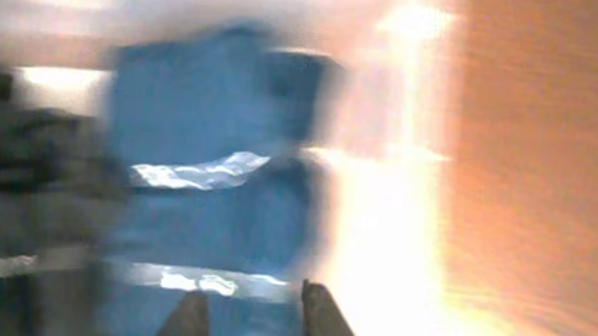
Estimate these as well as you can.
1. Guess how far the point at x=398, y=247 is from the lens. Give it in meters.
0.331 m
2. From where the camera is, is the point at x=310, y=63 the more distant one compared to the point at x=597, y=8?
no
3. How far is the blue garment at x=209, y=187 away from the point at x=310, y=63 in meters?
0.088 m
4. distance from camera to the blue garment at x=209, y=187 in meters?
0.246 m
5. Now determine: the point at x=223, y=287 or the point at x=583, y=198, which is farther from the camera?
the point at x=583, y=198
